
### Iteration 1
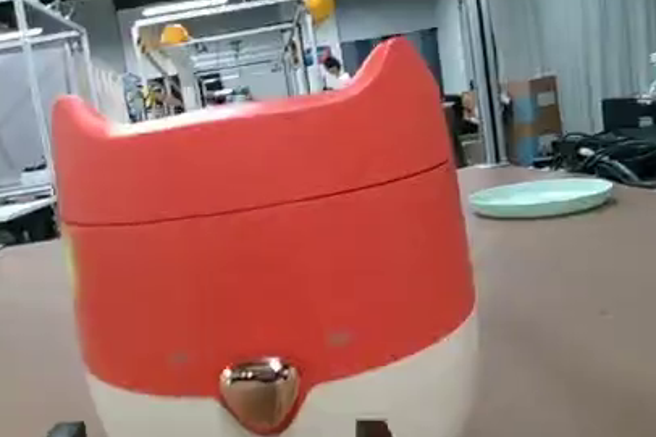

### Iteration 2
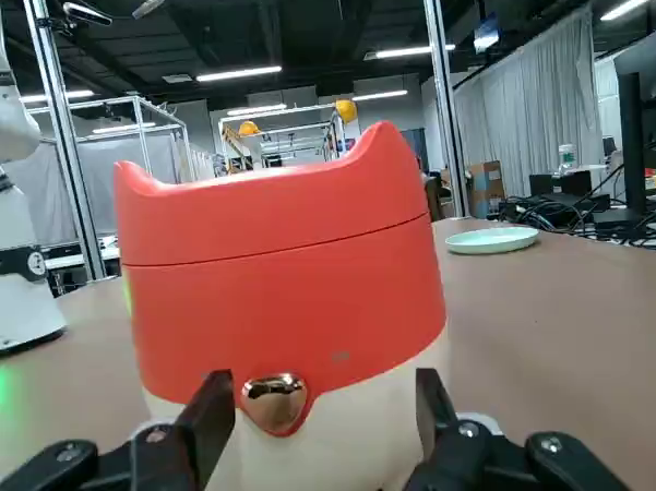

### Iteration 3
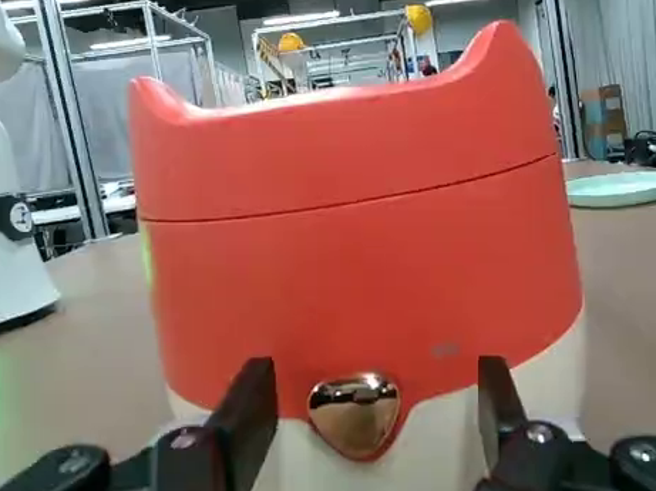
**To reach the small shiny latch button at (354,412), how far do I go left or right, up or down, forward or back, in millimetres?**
7mm to the left, 11mm down, 2mm back

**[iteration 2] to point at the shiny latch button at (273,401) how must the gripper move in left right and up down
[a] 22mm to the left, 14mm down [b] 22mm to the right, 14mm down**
[a] 22mm to the left, 14mm down

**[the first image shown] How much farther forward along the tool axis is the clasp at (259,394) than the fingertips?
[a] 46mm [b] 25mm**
[a] 46mm

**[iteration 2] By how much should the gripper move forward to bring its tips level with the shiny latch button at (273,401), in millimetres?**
9mm

